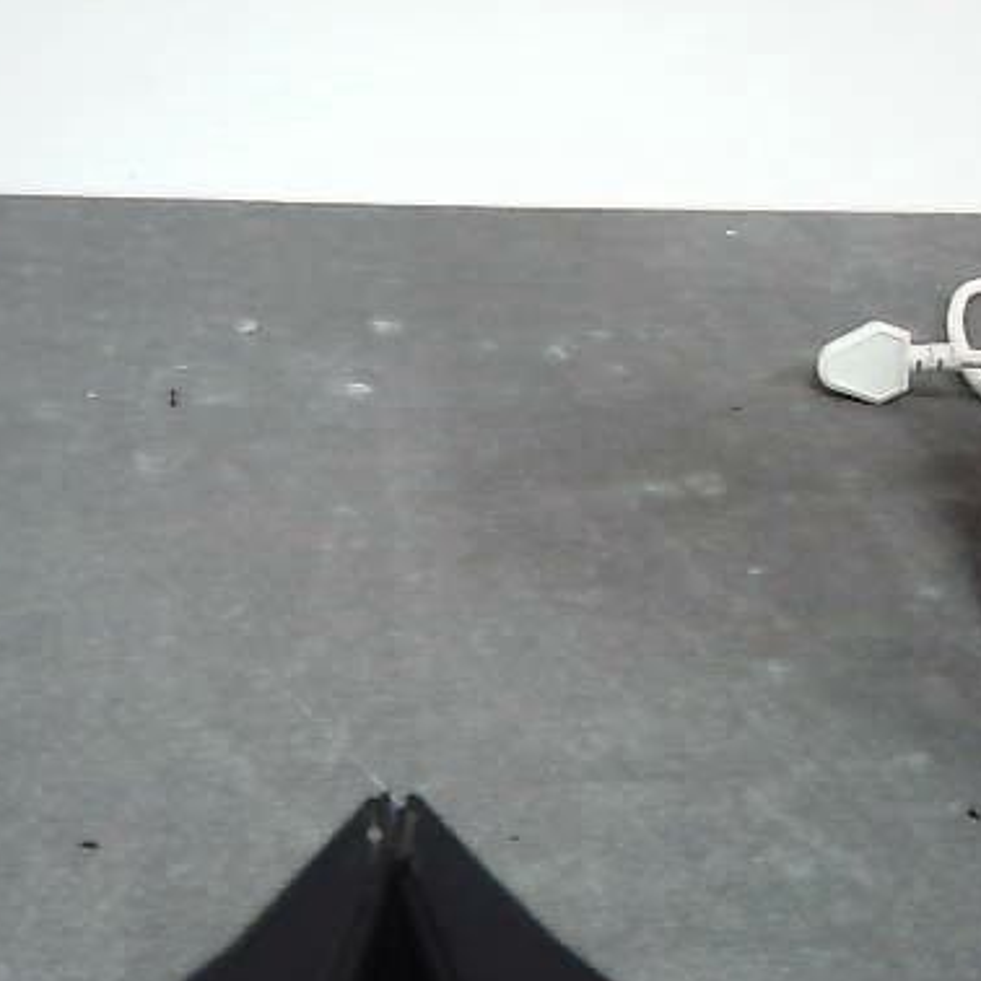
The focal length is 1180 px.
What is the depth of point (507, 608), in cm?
36.3
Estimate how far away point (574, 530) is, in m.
0.404
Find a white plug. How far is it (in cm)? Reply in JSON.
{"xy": [868, 359], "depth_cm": 50.4}
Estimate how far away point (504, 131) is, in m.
0.699
